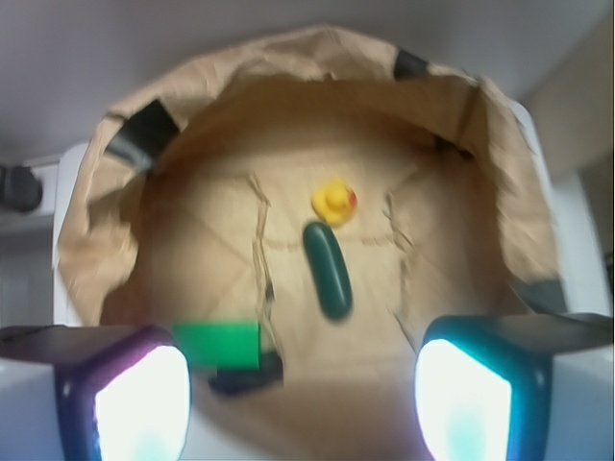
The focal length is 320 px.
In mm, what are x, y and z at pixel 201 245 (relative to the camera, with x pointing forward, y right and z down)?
(243, -70, 8)

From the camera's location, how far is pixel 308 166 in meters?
0.257

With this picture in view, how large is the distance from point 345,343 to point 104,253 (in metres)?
0.168

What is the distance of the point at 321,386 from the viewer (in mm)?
223

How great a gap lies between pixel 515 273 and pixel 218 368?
18.6 cm

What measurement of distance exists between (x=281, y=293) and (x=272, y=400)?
7.6 centimetres

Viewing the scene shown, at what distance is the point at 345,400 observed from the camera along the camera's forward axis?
0.221 metres

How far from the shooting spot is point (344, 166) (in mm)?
256

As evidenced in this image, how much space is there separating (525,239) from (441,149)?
5.19 inches

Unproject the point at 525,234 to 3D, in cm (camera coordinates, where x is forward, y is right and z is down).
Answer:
(14.1, 10.8, 0.0)

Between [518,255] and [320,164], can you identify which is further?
[320,164]

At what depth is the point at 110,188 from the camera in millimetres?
156

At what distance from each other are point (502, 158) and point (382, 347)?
0.487 feet

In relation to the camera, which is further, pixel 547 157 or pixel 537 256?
pixel 547 157

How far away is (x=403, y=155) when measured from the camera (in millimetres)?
257

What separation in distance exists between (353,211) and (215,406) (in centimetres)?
17.5

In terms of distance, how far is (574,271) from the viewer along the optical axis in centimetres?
24.1

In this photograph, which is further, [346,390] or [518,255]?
[346,390]

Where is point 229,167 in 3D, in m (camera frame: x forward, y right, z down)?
(0.255, -0.051, -0.055)

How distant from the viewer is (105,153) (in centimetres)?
15.7

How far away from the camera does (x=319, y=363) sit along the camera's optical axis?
0.227 metres
